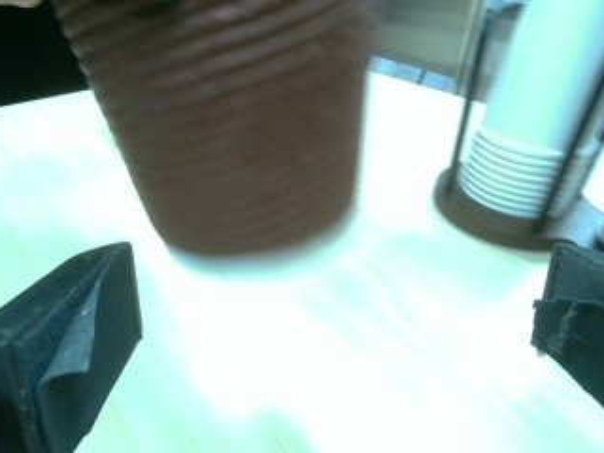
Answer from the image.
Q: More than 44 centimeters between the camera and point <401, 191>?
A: No
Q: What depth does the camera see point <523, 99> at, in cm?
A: 24.1
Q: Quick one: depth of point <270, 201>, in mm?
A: 91
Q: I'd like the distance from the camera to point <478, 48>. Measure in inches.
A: 9.6
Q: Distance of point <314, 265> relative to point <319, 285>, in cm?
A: 1.8
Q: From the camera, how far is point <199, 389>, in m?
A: 0.178
